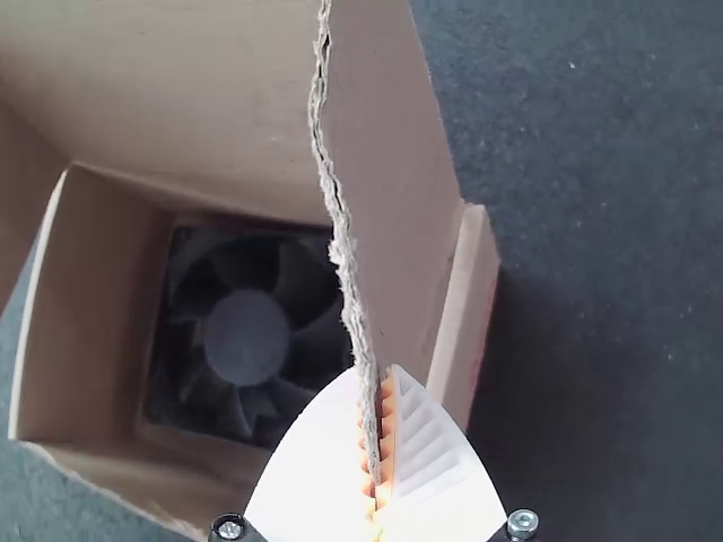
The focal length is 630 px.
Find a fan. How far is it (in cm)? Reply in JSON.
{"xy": [254, 339], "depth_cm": 25.2}
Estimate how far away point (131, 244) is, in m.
0.263
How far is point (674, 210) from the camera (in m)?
0.248
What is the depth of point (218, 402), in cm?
26.4
